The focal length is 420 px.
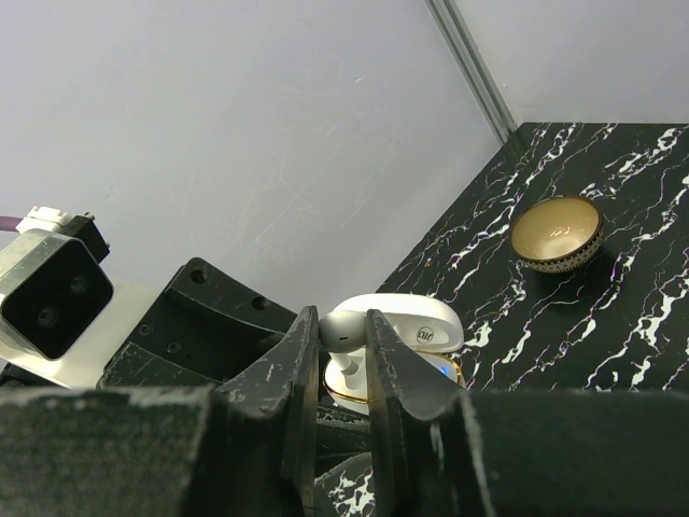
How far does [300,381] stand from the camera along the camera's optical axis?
85mm

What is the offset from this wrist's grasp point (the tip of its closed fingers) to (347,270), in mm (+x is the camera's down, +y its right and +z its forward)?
(-5, -1, 623)

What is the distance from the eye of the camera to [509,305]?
0.57m

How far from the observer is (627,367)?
1.416ft

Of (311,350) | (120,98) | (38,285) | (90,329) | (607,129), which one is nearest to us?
(311,350)

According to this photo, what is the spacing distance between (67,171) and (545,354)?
636 mm

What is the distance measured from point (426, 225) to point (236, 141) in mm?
372

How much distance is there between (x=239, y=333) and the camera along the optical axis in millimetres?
198

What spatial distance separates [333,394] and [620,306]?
0.45m

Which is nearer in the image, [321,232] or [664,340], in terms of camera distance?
[664,340]

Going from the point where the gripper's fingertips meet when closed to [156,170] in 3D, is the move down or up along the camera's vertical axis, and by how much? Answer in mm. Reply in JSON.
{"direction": "up", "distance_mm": 148}

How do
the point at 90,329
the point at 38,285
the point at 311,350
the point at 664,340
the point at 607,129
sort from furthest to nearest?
the point at 607,129 > the point at 664,340 > the point at 90,329 > the point at 38,285 > the point at 311,350

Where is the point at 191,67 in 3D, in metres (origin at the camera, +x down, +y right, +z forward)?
(-0.264, -0.213, 0.564)

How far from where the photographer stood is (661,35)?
0.52 metres

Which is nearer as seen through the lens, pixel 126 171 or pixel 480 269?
pixel 126 171

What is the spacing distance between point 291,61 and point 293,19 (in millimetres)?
56

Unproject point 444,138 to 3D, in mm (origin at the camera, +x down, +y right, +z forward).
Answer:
(-232, 178, 784)

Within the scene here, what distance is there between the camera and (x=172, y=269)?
63.1 centimetres

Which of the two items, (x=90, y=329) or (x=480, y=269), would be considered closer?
(x=90, y=329)

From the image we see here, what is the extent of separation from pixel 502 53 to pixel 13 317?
780mm

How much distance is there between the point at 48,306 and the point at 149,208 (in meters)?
0.46

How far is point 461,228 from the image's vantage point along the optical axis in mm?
727

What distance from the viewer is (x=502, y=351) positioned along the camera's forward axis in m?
0.53

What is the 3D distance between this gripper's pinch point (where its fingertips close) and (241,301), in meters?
0.07

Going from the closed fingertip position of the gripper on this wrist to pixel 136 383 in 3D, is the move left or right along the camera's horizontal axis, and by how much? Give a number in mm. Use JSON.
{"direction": "left", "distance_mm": 83}

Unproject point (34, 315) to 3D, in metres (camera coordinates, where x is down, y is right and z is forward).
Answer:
(0.020, -0.122, 0.162)

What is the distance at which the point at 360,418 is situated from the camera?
159mm
